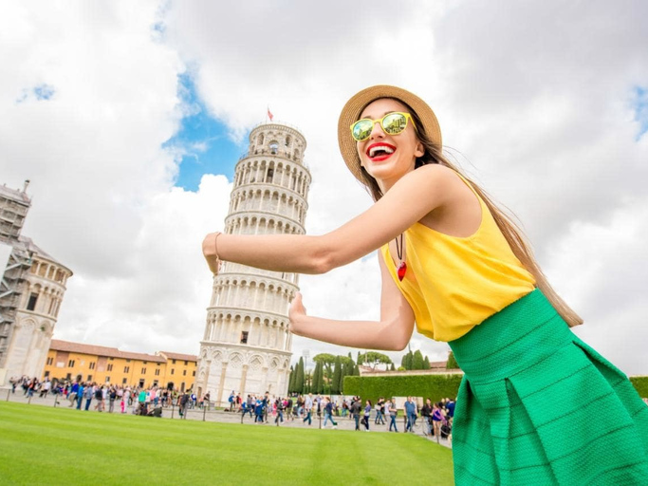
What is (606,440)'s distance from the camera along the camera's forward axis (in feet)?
3.96

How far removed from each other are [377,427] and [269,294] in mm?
26313

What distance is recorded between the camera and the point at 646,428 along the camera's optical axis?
130cm

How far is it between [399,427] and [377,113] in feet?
86.7

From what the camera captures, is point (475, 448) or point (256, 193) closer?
point (475, 448)

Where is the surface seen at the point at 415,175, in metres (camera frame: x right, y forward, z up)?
(0.33, 1.39, 0.25)

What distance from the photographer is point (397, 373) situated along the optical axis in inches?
1721

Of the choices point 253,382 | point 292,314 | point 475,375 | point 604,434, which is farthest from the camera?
point 253,382

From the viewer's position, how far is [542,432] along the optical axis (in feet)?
4.10

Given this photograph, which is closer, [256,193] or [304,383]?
[256,193]

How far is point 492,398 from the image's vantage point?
140cm

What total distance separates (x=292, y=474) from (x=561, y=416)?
6.67 meters

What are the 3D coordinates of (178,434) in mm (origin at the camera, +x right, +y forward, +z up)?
(-4647, 11983, -6112)

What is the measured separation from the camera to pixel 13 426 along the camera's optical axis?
9990 mm

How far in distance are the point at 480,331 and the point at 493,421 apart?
32 cm

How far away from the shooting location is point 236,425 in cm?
1840

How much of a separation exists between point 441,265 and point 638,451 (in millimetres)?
802

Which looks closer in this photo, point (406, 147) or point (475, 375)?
point (475, 375)

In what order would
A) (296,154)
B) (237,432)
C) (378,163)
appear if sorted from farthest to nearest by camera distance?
(296,154) > (237,432) > (378,163)

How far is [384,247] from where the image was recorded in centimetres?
207

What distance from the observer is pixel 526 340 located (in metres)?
1.38

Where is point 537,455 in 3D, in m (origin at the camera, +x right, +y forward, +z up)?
(0.70, 1.27, -0.70)

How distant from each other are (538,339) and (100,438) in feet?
37.1
